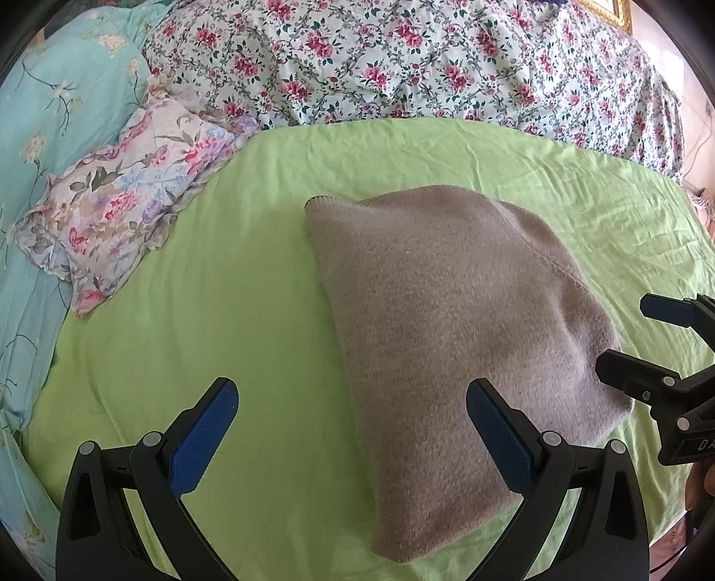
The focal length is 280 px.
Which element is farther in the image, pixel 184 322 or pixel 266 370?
pixel 184 322

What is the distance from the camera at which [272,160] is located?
379mm

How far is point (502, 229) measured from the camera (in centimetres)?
21.9

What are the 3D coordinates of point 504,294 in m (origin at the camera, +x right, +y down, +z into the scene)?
(0.109, -0.005, 0.175)

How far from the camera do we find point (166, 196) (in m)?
0.336

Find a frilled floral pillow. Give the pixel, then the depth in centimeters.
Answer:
[121,215], 28.3 centimeters

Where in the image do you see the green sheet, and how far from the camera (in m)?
(233, 286), 0.275 m

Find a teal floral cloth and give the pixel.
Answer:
(58, 103)

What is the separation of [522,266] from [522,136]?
0.401m

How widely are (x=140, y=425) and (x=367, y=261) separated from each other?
0.262 m

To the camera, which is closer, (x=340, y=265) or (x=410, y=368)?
(x=410, y=368)

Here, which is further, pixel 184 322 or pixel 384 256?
pixel 184 322

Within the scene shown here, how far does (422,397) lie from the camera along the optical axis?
0.140m

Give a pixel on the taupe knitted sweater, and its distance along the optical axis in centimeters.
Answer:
(456, 322), 16.3 centimeters

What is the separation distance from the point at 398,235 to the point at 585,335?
17.3cm

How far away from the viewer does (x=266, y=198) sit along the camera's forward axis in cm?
34.2

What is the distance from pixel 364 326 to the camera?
0.170 meters

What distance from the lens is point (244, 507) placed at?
0.154 metres

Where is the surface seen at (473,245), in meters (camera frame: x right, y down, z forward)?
(0.098, -0.045, 0.203)

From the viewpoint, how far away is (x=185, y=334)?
0.247 metres
